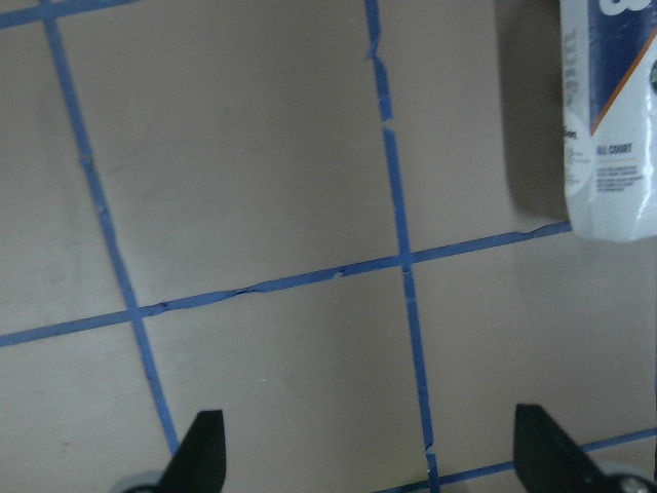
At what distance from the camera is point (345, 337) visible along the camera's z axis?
0.431 metres

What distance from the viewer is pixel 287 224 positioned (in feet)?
1.315

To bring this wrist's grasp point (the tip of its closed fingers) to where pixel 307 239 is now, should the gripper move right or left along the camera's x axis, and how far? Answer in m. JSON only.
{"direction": "left", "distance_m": 0.034}

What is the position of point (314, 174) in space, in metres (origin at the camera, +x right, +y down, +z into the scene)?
(-0.016, -0.057, 0.392)

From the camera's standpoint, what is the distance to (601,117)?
13.37 inches

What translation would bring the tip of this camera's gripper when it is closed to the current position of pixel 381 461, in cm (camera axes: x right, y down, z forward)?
(3.5, 15.5, 30.8)

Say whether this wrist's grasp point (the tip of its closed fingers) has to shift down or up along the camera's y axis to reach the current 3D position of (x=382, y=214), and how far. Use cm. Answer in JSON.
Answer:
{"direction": "up", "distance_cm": 8.5}

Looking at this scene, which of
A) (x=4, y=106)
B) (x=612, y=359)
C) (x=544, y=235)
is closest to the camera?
(x=4, y=106)

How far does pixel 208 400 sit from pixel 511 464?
12.26 inches

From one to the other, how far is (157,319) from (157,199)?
105 millimetres

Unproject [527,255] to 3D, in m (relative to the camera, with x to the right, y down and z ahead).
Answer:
(0.174, 0.011, 0.428)

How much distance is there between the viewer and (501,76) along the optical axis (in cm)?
38.7

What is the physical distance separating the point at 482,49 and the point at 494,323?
239mm

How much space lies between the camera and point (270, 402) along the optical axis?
1.443 feet

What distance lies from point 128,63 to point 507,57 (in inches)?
11.72

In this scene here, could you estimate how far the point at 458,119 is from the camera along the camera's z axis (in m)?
0.393

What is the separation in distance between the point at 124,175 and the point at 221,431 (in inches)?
11.60

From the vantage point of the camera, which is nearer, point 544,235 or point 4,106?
point 4,106

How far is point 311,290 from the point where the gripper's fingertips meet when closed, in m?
0.260

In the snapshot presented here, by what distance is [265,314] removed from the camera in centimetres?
41.8

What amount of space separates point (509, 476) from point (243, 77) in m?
0.461

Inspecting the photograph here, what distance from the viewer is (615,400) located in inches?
18.72

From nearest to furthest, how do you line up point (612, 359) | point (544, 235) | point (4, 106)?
point (4, 106) < point (544, 235) < point (612, 359)

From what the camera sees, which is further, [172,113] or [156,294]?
[156,294]

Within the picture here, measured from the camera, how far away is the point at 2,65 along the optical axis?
0.351 m

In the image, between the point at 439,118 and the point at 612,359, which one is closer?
the point at 439,118

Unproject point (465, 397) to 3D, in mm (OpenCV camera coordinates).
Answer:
(127, 150, 459)
